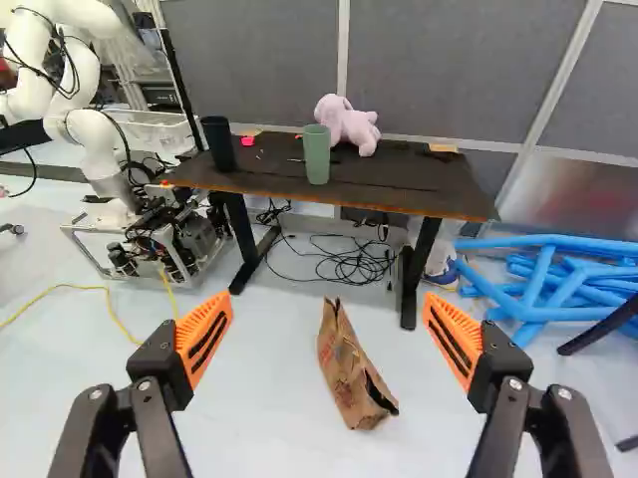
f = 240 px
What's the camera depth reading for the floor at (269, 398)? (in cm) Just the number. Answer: 88.7
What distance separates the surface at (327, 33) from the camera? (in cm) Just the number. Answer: 96.5
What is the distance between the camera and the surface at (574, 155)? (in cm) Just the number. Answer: 105.0
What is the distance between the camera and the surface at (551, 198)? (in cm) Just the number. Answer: 119.4
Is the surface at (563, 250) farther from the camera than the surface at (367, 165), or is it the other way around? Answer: surface at (563, 250)
